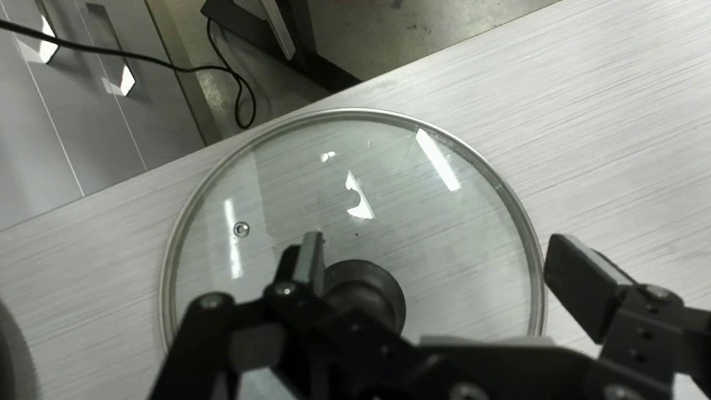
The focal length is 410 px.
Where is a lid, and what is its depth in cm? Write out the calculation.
Position in the image: (361, 175)
Opposite edges: (175, 226), (531, 225)
Size in pixels = √((531 − 175)² + (226 − 225)²) = 356 px
Actual size ≈ 23.7 cm
Distance from the camera = focal length × actual size ÷ size in pixels = 410 × 23.7 ÷ 356 = 27.3 cm
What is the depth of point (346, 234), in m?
0.280
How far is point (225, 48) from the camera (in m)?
1.208
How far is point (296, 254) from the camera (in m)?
0.141
